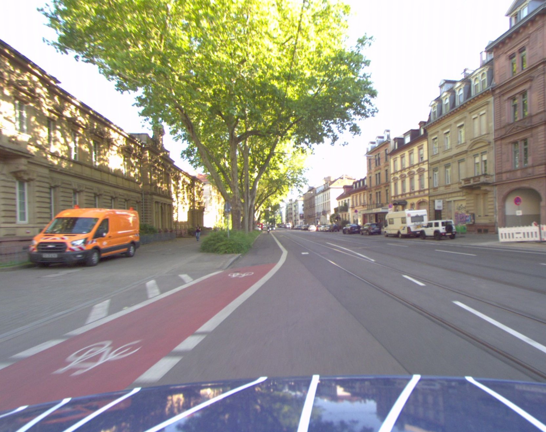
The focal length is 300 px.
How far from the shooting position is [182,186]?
162ft

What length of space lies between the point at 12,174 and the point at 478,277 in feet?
67.6

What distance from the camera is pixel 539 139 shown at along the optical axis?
19457 millimetres

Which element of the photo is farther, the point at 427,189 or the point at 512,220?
the point at 427,189

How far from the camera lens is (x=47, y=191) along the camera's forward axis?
19161 mm

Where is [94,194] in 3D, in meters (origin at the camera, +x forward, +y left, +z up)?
(25.14, 13.28, 1.58)

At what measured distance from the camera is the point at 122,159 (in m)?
29.7

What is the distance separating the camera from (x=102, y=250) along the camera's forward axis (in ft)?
45.4

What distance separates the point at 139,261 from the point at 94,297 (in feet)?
24.6

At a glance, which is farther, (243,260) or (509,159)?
(509,159)

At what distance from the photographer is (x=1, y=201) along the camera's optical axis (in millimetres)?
16258

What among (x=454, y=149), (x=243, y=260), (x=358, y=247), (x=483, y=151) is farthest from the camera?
(x=454, y=149)

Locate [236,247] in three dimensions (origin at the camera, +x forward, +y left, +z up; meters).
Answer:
(16.86, 1.88, -1.73)

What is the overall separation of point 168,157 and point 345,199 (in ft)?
143

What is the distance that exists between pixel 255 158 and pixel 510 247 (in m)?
26.7

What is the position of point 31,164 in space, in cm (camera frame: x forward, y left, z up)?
(1799, 1247, 268)

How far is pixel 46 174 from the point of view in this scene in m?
19.3

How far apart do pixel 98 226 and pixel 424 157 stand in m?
35.0

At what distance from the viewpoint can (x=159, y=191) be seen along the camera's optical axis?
1447 inches

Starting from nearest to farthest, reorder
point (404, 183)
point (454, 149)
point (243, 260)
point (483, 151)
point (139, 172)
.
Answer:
1. point (243, 260)
2. point (483, 151)
3. point (454, 149)
4. point (139, 172)
5. point (404, 183)

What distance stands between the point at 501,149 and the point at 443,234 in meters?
8.85

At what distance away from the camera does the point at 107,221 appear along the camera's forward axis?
568 inches

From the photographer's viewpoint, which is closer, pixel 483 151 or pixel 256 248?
pixel 256 248
